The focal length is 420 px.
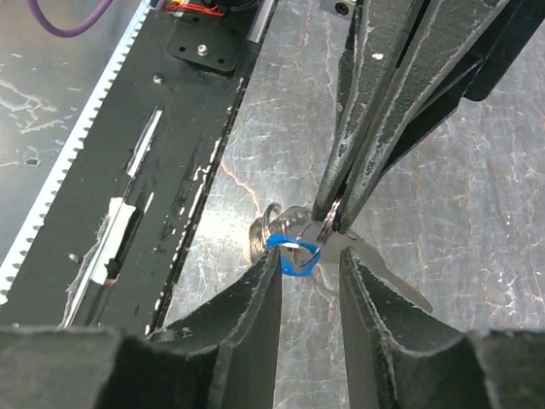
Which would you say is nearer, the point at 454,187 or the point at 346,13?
the point at 346,13

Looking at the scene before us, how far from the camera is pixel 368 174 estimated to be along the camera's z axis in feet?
0.419

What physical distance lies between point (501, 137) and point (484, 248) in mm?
131

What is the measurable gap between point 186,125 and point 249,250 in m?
0.134

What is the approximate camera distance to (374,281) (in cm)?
10.5

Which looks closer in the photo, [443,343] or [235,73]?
[443,343]

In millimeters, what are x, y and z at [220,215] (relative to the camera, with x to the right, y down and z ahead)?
(-46, 10, 383)

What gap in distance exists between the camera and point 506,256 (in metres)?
0.387

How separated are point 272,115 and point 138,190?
0.477 ft

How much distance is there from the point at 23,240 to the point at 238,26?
0.282m

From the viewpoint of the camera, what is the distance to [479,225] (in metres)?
0.396

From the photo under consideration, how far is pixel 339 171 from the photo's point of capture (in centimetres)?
12.9

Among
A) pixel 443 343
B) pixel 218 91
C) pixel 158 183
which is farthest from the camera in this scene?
pixel 218 91

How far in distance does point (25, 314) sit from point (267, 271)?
30.2 cm

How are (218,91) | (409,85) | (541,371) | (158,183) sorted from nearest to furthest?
(541,371)
(409,85)
(158,183)
(218,91)

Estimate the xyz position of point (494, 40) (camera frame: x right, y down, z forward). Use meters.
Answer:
(0.076, -0.056, 0.136)

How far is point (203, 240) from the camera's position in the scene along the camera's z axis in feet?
1.229

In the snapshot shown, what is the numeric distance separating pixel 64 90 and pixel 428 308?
38.8cm

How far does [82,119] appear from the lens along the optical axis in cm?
40.1

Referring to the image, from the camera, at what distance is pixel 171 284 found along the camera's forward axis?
0.361 meters

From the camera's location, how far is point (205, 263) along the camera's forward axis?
1.207ft

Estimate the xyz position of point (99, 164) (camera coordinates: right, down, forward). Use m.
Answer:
(-0.151, -0.035, 0.387)

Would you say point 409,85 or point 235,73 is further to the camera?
point 235,73
